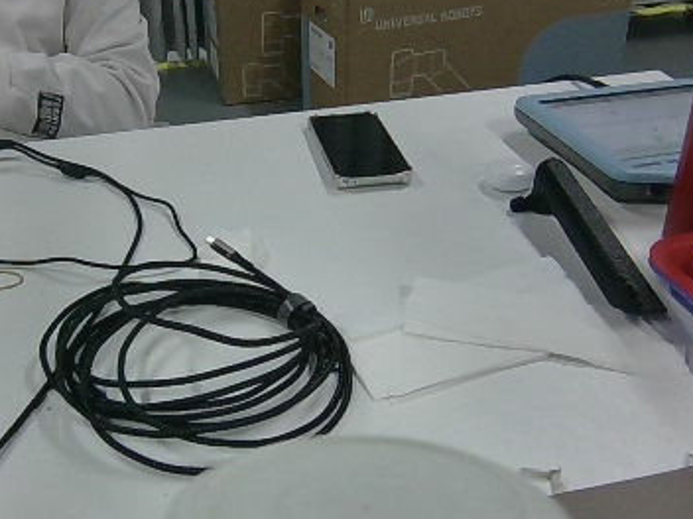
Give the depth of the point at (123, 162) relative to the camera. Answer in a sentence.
From where the picture was taken, the point at (123, 162) is about 95.2 cm away.
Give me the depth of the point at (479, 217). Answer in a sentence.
By my estimate, the point at (479, 217) is 85.8 cm from the camera.
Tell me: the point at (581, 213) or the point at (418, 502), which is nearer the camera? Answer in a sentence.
Between the point at (581, 213) and the point at (418, 502), the lens is nearest to the point at (418, 502).
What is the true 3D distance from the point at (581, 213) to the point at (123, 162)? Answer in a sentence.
Measured in 3D, the distance from the point at (581, 213) to the point at (123, 162) is 46.6 cm.
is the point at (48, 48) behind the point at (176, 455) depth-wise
yes
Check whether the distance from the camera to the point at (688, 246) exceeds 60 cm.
yes
